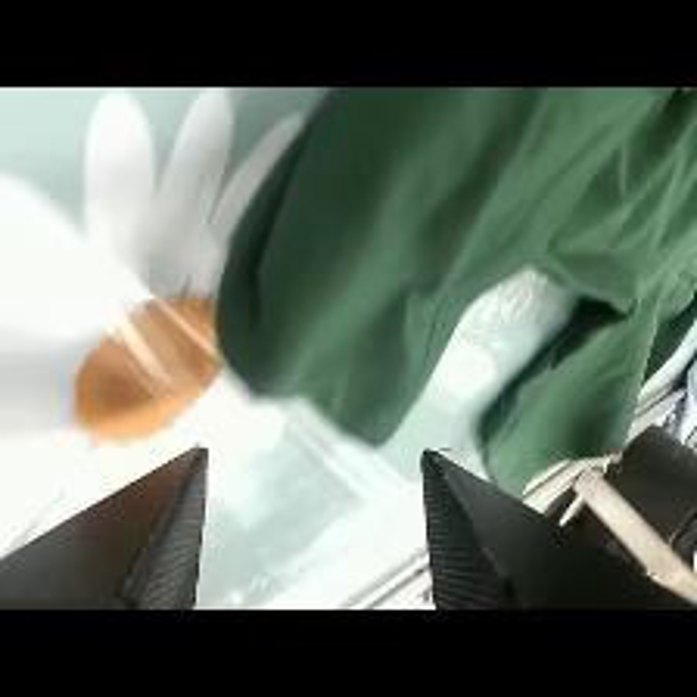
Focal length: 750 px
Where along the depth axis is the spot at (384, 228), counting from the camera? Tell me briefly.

That's 17.2 centimeters.

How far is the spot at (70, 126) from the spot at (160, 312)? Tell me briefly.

Around 4.5 centimeters.

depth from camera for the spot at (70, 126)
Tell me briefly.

The depth is 11.1 centimeters.

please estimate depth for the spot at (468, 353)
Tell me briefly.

It's about 28.2 centimeters away.

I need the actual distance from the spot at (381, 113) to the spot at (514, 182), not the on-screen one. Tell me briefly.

Straight line: 7.0 centimeters.

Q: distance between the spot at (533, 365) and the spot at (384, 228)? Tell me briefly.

They're about 19.8 centimeters apart.

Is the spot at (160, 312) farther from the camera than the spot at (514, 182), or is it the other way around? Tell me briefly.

The spot at (514, 182), it's more distant.

